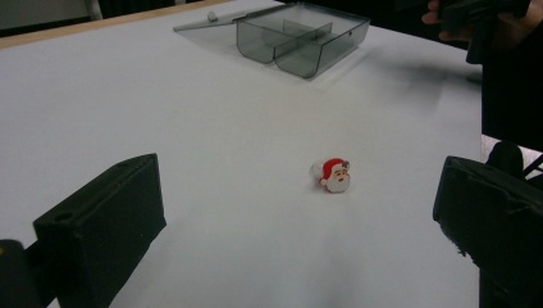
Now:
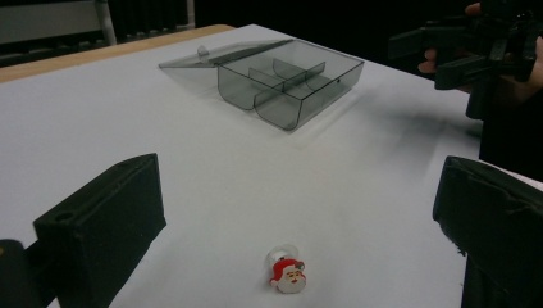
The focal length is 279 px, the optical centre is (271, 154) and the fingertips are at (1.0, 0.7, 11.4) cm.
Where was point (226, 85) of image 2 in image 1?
[244, 41]
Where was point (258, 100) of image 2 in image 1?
[277, 52]
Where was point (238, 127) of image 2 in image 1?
[261, 77]
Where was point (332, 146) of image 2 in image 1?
[349, 91]
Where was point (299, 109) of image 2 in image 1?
[318, 57]
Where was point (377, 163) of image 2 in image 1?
[391, 103]
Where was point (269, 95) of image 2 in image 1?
[286, 50]
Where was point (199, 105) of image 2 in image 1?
[219, 61]
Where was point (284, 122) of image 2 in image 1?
[304, 71]
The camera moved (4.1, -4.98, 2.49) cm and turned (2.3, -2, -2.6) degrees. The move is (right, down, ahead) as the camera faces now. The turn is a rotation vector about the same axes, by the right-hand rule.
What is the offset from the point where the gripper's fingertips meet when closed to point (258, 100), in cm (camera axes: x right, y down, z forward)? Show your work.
Match in image 1: (277, 52)
Lens distortion: small
With the camera's turn undone = (277, 52) rotated by (-2.3, 2, 2.6) degrees = (291, 65)
Parallax in y = 65 - 100 = -35 px
Pixels from centre = 65 - 154 = -89 px
Depth = (focal length × move down - pixels from centre × move ahead) / parallax = (279 × (-4.98) - (-89) × 2.49) / (-35) = (-1389.42 - (-221.61)) / (-35) = -1167.81 / (-35) = 33.4 cm
Right of the camera = (x - centre x) × depth / focal length = (258 - 271) × 33.4 / 279 = -1.6 cm
Down from the camera = (y - centre y) × depth / focal length = (100 - 154) × 33.4 / 279 = -6.5 cm
Offset = (right, down, depth) - fingertips = (-1.6, -6.5, 33.4) - (1.0, 0.7, 11.4) = (-2.6, -7.2, 22.0) cm
Between the fingers? no
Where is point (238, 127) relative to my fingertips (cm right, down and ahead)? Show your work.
Match in image 1: (261, 77)
Lens distortion: small
With the camera's turn undone = (261, 77) rotated by (-2.3, 2, 2.6) degrees = (274, 89)
Parallax in y = 89 - 127 = -38 px
Pixels from centre = 89 - 154 = -65 px
Depth = (focal length × move down - pixels from centre × move ahead) / parallax = (279 × (-4.98) - (-65) × 2.49) / (-38) = (-1389.42 - (-161.85)) / (-38) = -1227.57 / (-38) = 32.3 cm
Right of the camera = (x - centre x) × depth / focal length = (238 - 271) × 32.3 / 279 = -3.8 cm
Down from the camera = (y - centre y) × depth / focal length = (127 - 154) × 32.3 / 279 = -3.1 cm
Offset = (right, down, depth) - fingertips = (-3.8, -3.1, 32.3) - (1.0, 0.7, 11.4) = (-4.8, -3.8, 20.9) cm
Between the fingers? no
